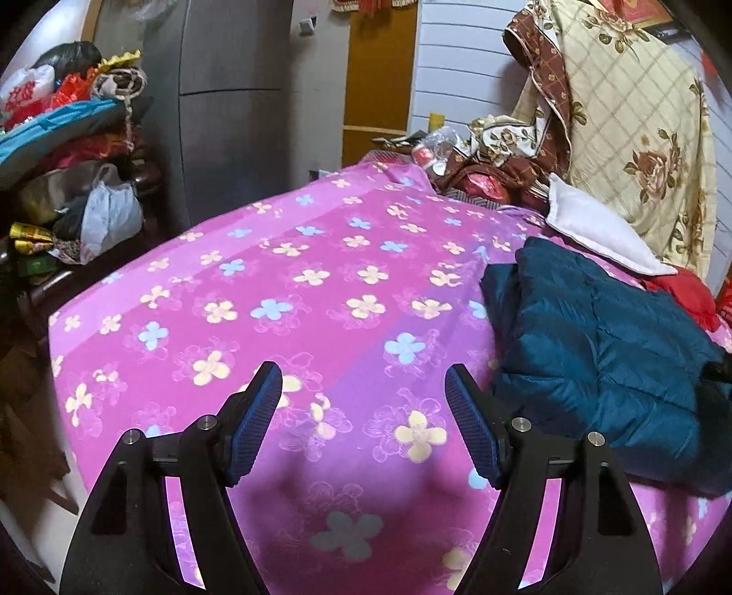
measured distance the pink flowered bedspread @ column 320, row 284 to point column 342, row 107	127.4cm
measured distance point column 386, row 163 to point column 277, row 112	70.2cm
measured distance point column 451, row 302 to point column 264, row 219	36.9cm
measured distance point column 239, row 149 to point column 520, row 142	110.3cm
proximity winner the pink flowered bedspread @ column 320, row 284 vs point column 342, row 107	the pink flowered bedspread @ column 320, row 284
